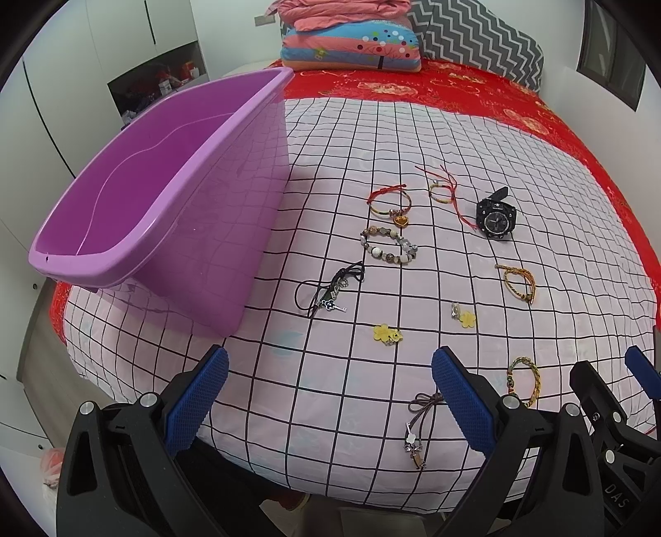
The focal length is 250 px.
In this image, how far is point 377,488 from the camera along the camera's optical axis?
0.628 feet

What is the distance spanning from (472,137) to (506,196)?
0.242 meters

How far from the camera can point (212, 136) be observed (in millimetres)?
146

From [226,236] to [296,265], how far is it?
11.4 cm

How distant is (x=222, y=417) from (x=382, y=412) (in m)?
0.172

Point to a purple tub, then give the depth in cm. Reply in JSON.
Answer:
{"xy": [165, 198], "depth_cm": 11.1}

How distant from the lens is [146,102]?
1217 millimetres

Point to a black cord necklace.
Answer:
(331,285)

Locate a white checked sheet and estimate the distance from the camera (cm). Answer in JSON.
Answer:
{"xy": [351, 144], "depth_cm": 45.9}

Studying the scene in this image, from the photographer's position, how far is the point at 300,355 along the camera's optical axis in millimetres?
255

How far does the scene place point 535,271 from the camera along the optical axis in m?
0.286

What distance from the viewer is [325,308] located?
0.924 ft

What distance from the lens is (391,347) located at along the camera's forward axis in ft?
0.829

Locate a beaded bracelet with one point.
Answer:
(388, 245)

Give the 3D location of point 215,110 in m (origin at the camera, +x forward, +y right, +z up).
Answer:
(0.324, -0.193, 0.275)

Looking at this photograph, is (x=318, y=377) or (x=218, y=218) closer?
(x=218, y=218)

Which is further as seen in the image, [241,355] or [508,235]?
[508,235]

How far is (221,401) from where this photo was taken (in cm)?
23.4

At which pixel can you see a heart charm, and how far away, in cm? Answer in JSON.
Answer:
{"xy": [400, 221], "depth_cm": 34.4}

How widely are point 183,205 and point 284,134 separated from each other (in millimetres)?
265

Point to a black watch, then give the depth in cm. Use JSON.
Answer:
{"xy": [495, 215], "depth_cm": 30.4}

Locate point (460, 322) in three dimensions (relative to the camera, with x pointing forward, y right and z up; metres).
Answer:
(0.259, 0.147, -0.053)

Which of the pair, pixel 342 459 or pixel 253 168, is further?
pixel 253 168
